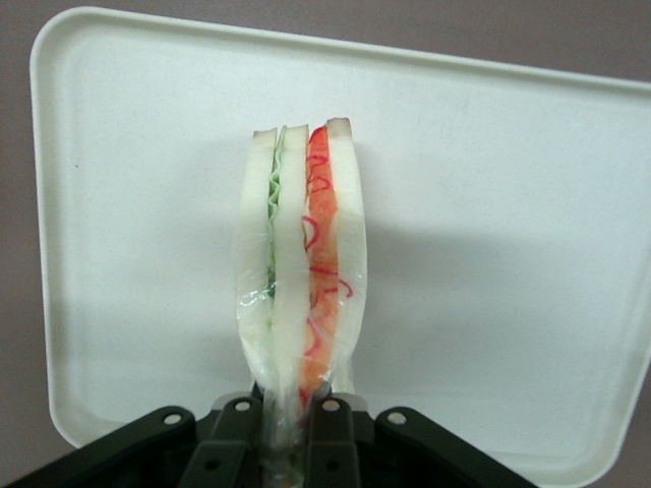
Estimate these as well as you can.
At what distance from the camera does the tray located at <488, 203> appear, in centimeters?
23.8 centimetres
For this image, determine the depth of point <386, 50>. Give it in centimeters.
21.3 centimetres
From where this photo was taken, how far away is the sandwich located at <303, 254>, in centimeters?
13.2 centimetres
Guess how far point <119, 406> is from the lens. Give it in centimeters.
26.1 centimetres
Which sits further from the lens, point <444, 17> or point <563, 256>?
point <563, 256>
